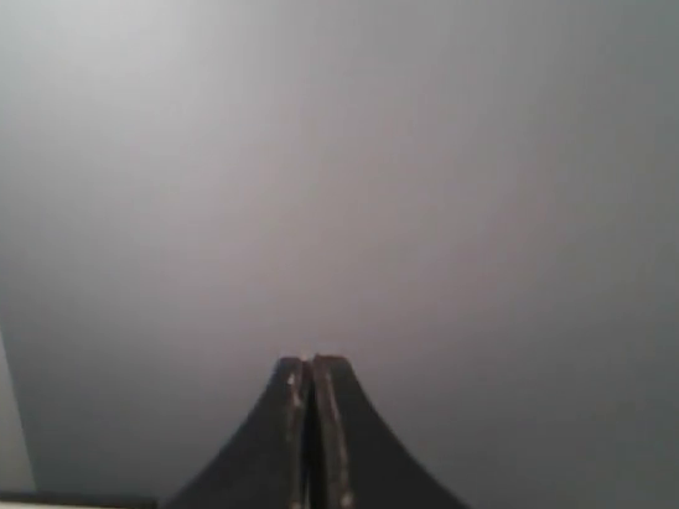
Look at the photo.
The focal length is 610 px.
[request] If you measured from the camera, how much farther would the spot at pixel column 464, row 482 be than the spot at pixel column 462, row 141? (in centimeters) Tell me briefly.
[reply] by 13.4 cm
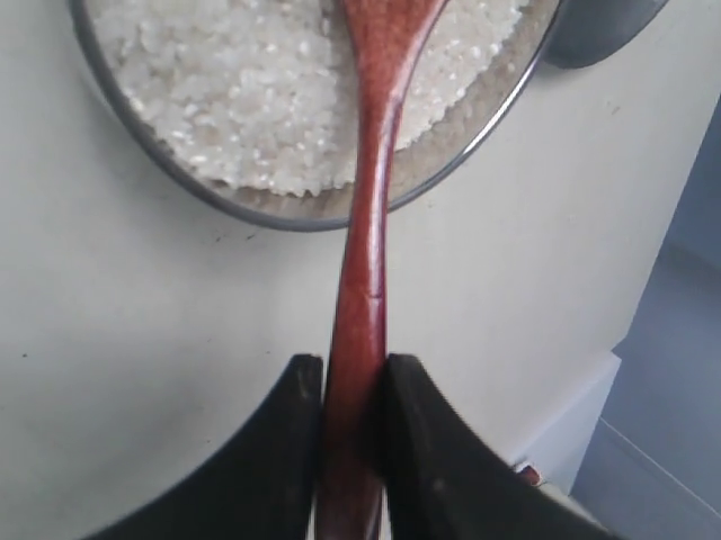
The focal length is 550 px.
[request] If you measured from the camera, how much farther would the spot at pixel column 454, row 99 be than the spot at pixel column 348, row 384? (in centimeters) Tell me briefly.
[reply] by 6.7 cm
